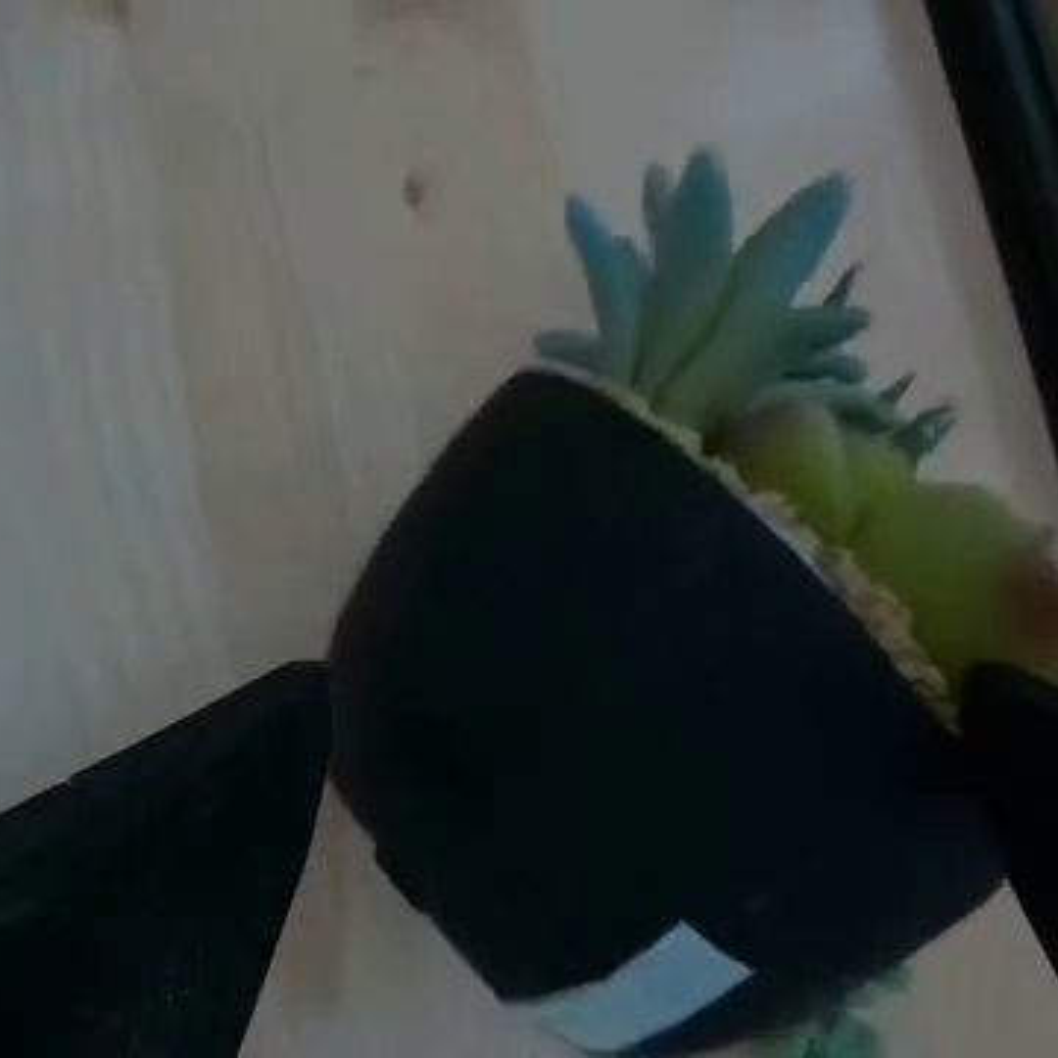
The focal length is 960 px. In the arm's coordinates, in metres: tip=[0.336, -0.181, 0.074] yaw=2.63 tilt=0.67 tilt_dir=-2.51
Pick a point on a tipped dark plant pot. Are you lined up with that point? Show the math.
Tipped dark plant pot: pixel (627, 768)
Spot straight below the gripper: (636, 695)
Offset right in the image ≈ -0.006 m
Offset up in the image ≈ -0.008 m
Image right, in the arm's axes = (cos(yaw), sin(yaw)) = (cos(2.63), sin(2.63)) = (-0.872, 0.490)
Image up, in the arm's axes = (-sin(yaw), cos(yaw)) = (-0.490, -0.872)
Move = offset right · image right + offset up · image up = -0.006 · (-0.872, 0.490) + (-0.008) · (-0.490, -0.872) = (0.009, 0.004) m
New position = tip + move = (0.336, -0.181) + (0.009, 0.004) = (0.345, -0.177) m
Distance to move = √(0.009² + 0.004²) = 0.010 m
Lined up (within 0.02 m)? 0.010 < 0.02, so yes
